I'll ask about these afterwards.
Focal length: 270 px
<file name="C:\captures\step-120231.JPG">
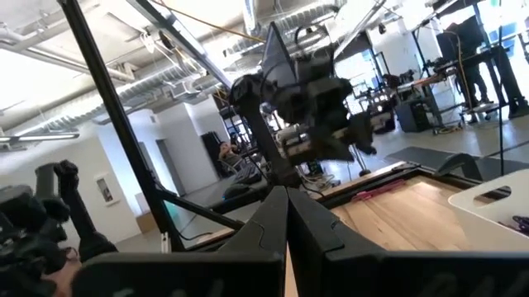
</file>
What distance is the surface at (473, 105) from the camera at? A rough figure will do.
391 cm
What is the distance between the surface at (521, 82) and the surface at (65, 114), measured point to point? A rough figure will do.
681 cm
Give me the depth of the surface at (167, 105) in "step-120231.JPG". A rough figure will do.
560 cm
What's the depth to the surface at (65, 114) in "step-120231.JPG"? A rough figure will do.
434 cm
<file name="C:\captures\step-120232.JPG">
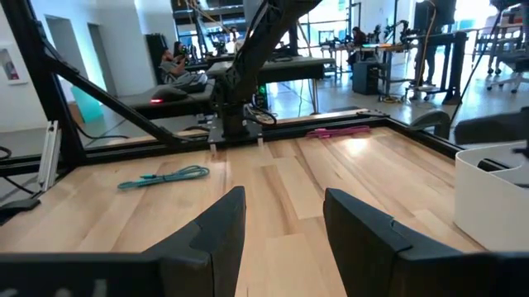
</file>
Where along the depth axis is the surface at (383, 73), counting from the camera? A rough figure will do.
441 cm
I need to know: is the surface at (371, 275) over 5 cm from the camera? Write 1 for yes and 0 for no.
1
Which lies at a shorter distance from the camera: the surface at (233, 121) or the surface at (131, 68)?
The surface at (233, 121)
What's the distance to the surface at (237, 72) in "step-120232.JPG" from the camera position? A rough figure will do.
53 cm
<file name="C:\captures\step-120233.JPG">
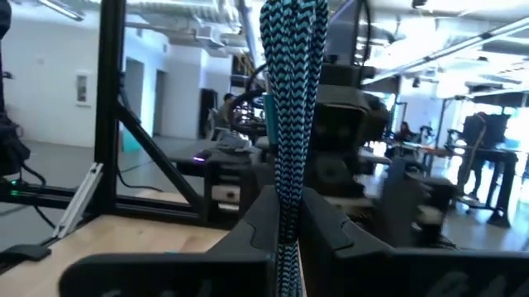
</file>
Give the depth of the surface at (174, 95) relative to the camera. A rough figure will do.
510 cm
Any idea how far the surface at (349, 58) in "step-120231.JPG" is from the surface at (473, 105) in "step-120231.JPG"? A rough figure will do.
221 cm
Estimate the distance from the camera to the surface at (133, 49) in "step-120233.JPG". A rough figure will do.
492 cm
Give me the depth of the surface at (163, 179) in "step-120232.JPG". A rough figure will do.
49 cm
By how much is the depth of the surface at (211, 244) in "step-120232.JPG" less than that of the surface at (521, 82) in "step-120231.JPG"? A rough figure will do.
358 cm
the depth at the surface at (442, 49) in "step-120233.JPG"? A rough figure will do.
437 cm
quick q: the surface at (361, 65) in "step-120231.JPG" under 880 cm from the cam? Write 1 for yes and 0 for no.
1
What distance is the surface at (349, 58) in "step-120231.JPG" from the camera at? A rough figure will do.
519 cm
